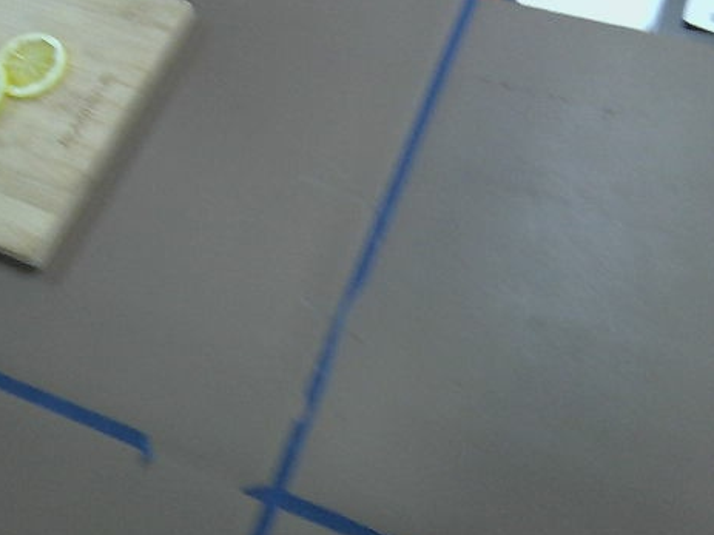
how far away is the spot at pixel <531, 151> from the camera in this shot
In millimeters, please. About 502 millimeters from the camera.
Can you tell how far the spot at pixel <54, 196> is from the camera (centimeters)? Its depth is about 49.8 centimeters.
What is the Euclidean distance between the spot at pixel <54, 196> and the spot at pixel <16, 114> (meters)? roughly 0.084 meters
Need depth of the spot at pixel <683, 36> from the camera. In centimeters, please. Approximately 57.0 centimeters.
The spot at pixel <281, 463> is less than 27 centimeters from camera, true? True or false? false
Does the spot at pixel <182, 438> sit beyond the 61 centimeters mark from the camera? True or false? false
